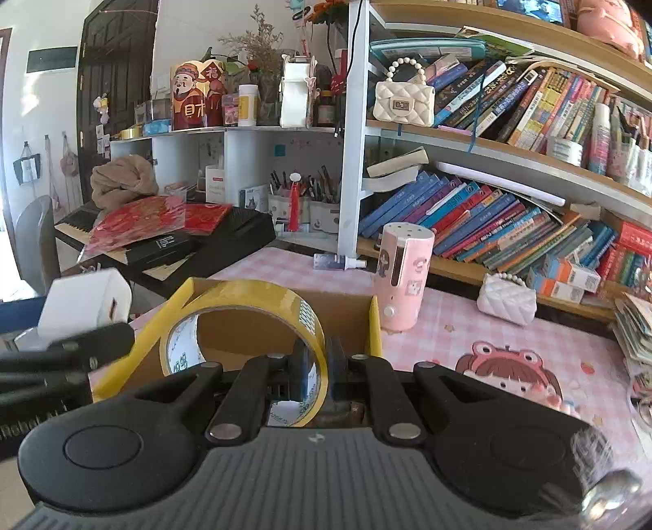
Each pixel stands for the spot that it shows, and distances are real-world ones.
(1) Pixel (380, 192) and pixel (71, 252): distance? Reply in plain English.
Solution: The estimated distance from pixel (71, 252) to pixel (380, 192) is 260.3 centimetres.
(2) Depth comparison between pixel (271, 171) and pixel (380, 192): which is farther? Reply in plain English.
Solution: From the camera's viewpoint, the farther of pixel (271, 171) and pixel (380, 192) is pixel (271, 171).
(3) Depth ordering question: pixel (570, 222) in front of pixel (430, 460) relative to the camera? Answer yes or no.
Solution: no
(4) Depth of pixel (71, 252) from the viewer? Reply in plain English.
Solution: The distance from the camera to pixel (71, 252) comes out to 200.5 centimetres.
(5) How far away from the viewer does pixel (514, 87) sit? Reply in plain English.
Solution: The picture puts pixel (514, 87) at a depth of 44.3 centimetres.
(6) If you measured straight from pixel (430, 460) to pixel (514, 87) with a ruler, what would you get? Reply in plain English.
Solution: Pixel (430, 460) and pixel (514, 87) are 69.9 centimetres apart.
